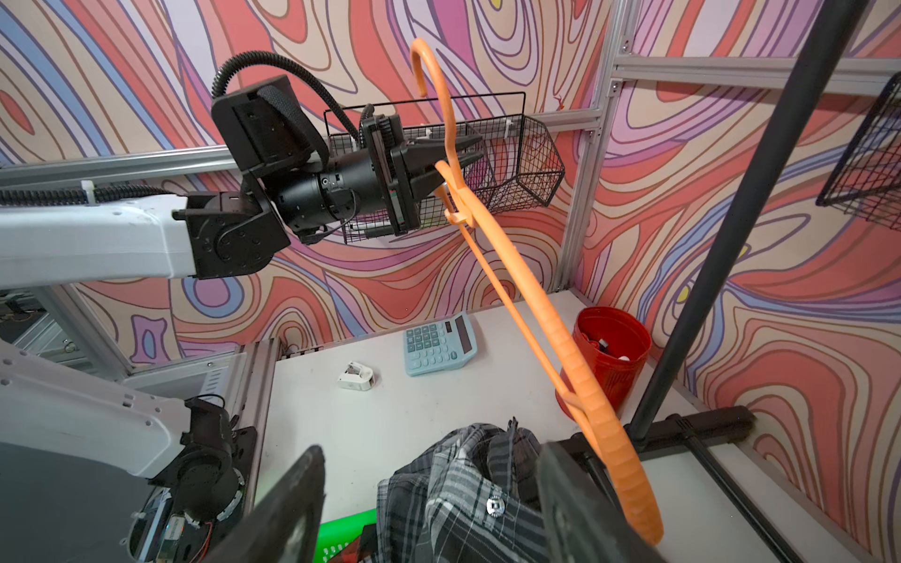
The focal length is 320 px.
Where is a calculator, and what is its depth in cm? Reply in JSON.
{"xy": [439, 346], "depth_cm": 63.7}
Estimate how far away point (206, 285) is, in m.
0.605
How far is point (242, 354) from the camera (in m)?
0.666
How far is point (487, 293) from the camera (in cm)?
82.0
